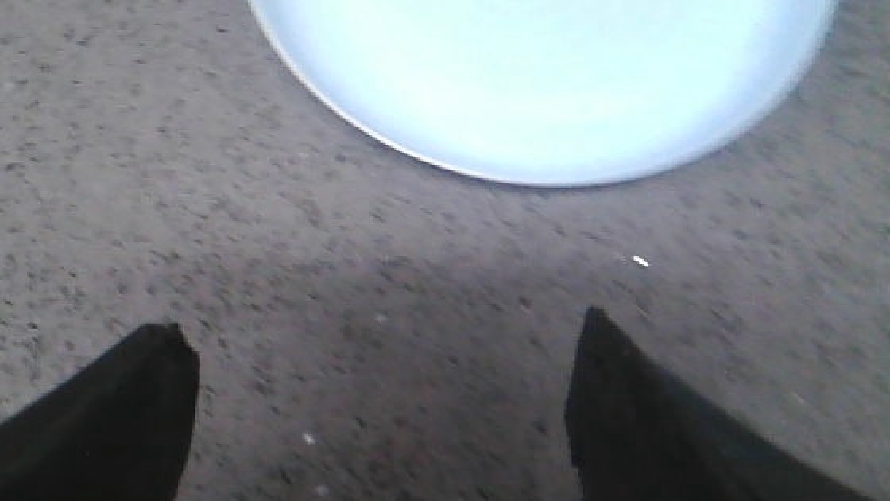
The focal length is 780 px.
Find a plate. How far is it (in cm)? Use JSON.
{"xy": [537, 23], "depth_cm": 25.9}
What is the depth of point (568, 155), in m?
0.236
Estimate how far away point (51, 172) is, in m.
0.249
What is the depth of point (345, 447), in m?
0.212
